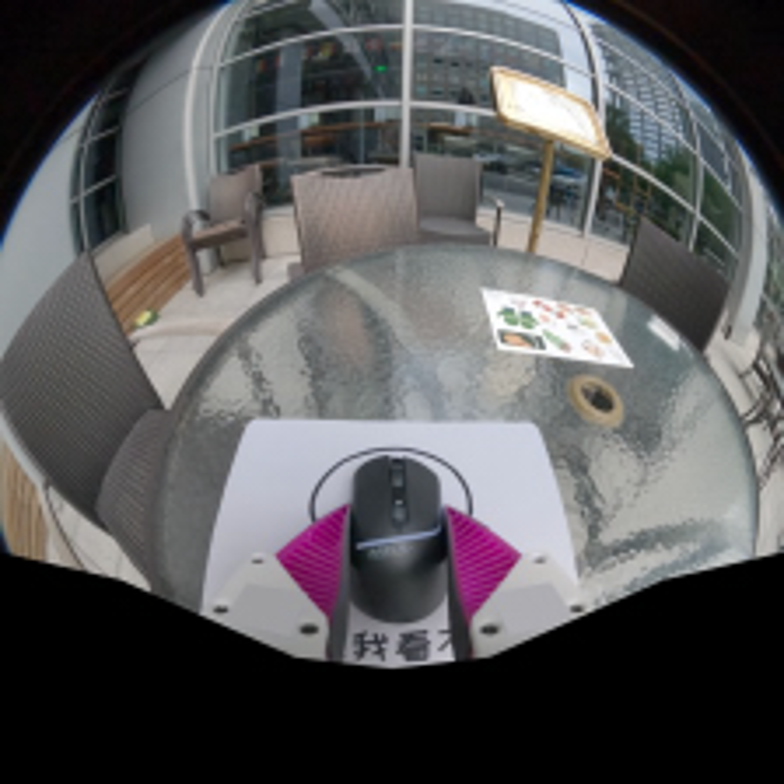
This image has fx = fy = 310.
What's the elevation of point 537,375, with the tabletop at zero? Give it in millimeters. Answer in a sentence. It's 0 mm up.
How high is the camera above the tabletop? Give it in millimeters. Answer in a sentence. It's 211 mm up.
